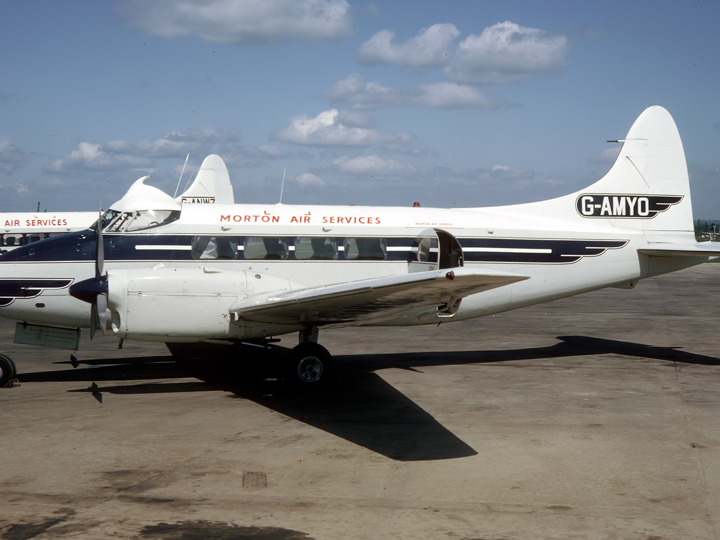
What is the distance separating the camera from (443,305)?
34.7 ft

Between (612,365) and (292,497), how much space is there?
8786mm

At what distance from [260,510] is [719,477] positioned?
15.7 ft

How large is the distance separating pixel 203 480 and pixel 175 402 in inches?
141

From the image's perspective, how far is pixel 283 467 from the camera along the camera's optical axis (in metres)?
7.24

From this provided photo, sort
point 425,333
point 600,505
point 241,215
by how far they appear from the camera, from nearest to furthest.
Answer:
point 600,505, point 241,215, point 425,333

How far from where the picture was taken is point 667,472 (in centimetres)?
704

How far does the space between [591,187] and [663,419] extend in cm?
597

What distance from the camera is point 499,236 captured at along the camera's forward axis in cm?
1282

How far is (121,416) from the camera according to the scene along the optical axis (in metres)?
9.31

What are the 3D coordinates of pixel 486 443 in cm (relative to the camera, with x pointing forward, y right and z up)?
(811, 157, -215)

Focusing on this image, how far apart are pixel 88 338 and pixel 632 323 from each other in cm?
1532

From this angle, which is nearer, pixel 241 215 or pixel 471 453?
pixel 471 453

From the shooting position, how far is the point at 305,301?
906cm

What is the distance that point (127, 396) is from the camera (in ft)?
34.8

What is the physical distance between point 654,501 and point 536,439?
205cm

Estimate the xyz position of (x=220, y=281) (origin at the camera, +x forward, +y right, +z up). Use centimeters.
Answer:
(1023, -217, -18)

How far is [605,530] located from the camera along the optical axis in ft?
18.4

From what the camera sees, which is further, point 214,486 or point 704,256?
point 704,256

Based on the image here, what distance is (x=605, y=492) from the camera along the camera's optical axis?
6507 millimetres

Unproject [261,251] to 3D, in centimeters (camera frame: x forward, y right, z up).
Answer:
(1188, -178, 33)

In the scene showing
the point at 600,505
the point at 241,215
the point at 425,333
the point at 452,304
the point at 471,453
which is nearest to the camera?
the point at 600,505

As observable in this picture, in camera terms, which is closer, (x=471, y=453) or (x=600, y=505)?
(x=600, y=505)
